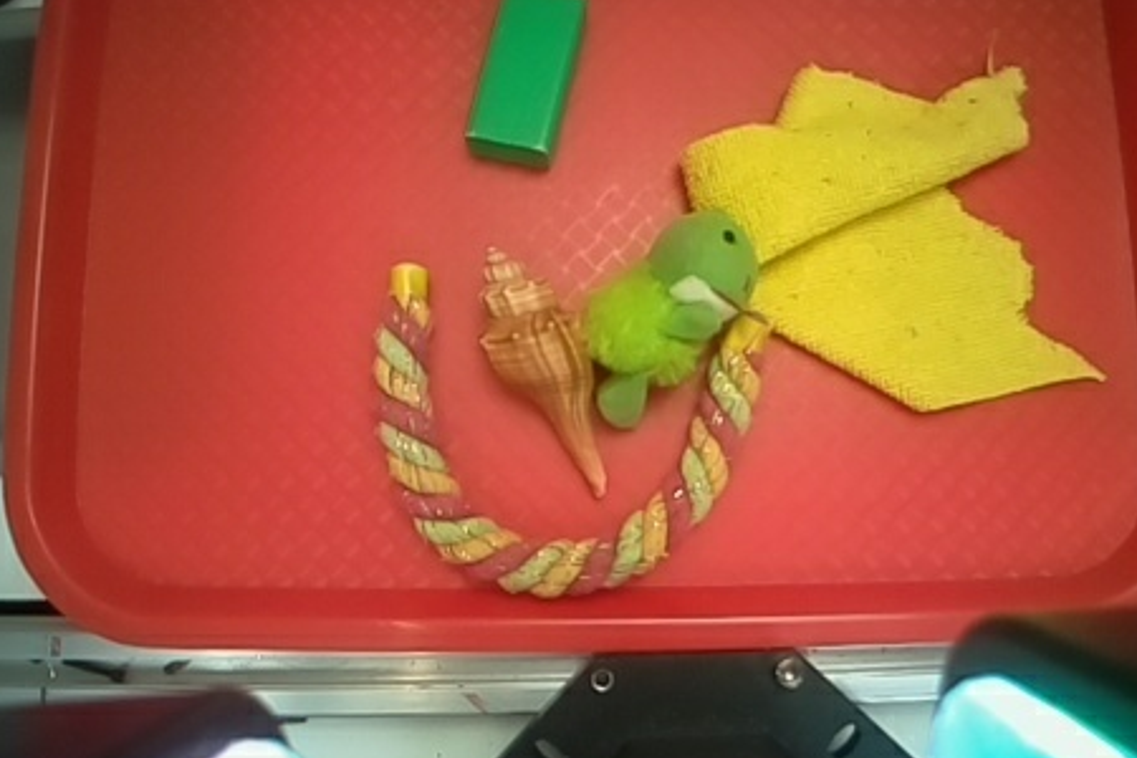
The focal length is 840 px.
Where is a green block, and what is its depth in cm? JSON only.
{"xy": [526, 69], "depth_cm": 29.2}
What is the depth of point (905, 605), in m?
0.275
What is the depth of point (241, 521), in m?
0.286
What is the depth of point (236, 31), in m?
0.300
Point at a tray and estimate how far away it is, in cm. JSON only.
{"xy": [221, 241], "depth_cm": 29.3}
